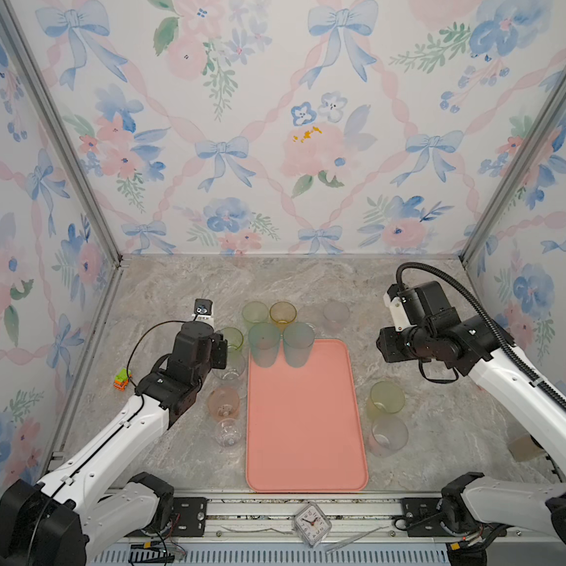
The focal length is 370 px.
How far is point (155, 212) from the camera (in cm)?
115.3
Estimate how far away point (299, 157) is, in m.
1.015
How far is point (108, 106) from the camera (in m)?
0.904
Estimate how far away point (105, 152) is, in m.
0.992
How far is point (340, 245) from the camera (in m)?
1.263
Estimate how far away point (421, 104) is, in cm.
91.1
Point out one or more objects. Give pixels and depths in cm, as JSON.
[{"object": "yellow green cup", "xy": [382, 401], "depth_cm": 91.0}, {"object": "clear pinkish cup", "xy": [388, 435], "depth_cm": 84.5}, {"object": "small clear glass", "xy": [228, 433], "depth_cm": 86.7}, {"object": "clear frosted cup", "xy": [316, 320], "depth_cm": 106.8}, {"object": "amber yellow cup", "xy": [284, 309], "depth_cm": 102.7}, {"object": "pink rectangular tray", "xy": [304, 435], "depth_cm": 85.8}]
